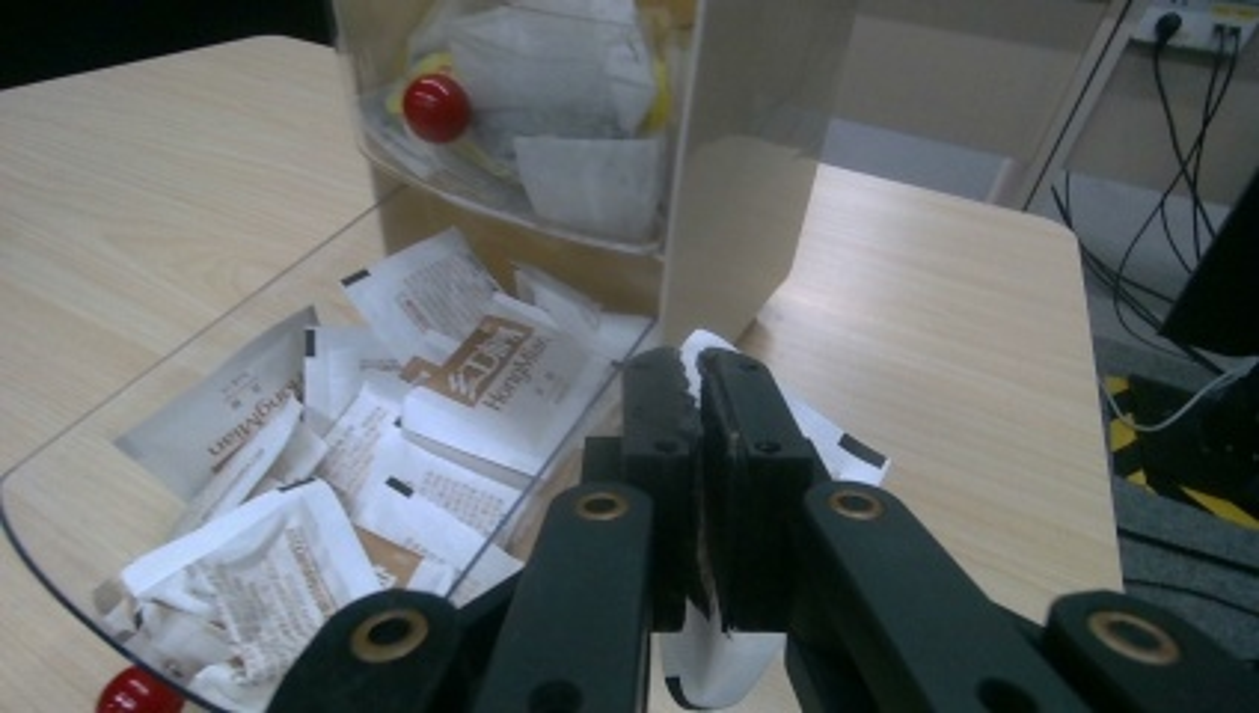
Q: In a horizontally mirrored copy of this shot, the red ball knob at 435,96 sits on which side of the thin white packet at 197,429, left or right?
A: Left.
Q: Tallying items from right to left across the image, does the thin white packet at 197,429 get tallied before the red ball knob?
A: No.
